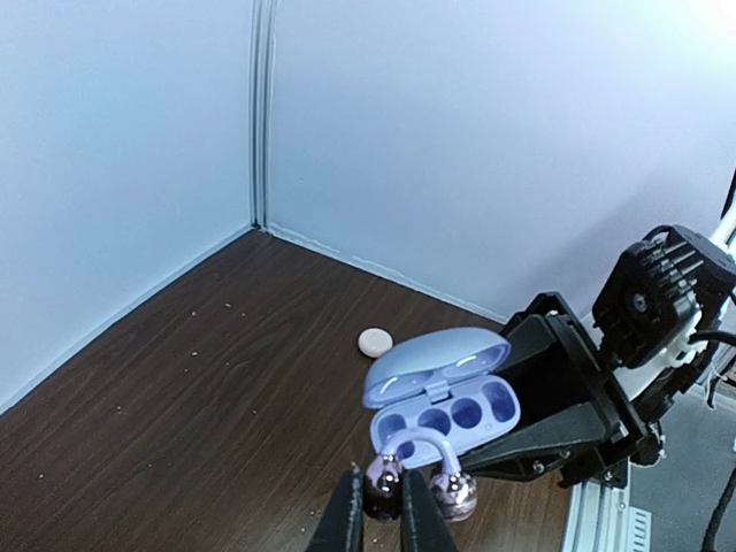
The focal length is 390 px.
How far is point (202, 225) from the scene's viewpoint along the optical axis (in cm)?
69.5

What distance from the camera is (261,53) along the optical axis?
0.623 metres

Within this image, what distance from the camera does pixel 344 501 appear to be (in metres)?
0.076

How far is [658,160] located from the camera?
0.455 metres

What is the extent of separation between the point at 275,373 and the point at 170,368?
5.96 inches

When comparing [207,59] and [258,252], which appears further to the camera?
[258,252]

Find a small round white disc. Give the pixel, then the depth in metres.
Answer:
(375, 340), 0.555 metres

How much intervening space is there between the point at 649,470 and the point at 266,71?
93.7 centimetres

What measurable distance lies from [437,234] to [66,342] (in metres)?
0.657

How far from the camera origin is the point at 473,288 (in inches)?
28.22

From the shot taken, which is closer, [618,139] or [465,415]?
[465,415]

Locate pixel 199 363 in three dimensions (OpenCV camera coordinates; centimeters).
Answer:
(-24.8, 10.5, 49.4)

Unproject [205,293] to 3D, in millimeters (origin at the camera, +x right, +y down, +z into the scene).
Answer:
(-292, 9, 612)

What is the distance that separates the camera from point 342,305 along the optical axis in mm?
635

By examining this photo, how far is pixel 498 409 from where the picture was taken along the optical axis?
154mm

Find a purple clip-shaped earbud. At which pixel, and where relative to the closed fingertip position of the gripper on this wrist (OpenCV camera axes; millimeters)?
(447, 454), offset (20, -4, 13)

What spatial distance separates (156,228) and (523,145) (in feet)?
2.024

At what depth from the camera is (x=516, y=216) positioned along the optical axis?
611mm

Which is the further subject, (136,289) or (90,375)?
(136,289)
